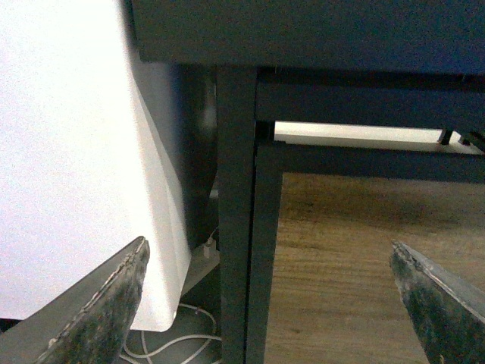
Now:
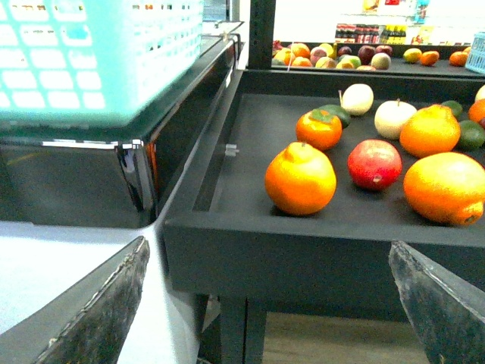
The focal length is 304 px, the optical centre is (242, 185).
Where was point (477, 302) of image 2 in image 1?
on the gripper
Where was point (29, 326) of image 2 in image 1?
on the gripper
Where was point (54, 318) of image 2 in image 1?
on the gripper
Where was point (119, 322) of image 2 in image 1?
on the gripper
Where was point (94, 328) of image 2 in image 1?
on the gripper
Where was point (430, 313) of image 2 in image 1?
on the gripper
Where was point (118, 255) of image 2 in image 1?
on the gripper
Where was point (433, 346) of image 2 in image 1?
on the gripper
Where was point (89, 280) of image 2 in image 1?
on the gripper
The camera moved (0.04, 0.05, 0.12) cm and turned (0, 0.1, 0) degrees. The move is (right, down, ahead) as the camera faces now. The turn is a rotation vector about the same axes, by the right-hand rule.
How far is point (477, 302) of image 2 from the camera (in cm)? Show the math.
Same point in image 1: it moves with the camera, so can't triangulate
Estimated depth: about 7.1 cm
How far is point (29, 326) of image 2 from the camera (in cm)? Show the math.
Same point in image 1: it moves with the camera, so can't triangulate
Estimated depth: about 6.3 cm
